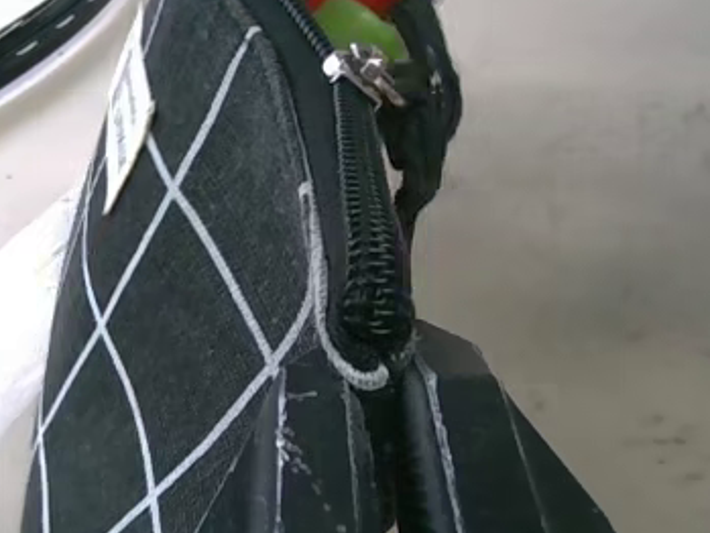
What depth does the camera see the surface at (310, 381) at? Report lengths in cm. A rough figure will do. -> 7 cm
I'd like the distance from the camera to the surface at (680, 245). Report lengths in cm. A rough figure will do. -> 22 cm
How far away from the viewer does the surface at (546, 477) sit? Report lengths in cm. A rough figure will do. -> 7 cm
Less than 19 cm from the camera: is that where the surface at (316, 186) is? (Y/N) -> Y
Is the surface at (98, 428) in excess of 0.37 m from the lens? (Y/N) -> N
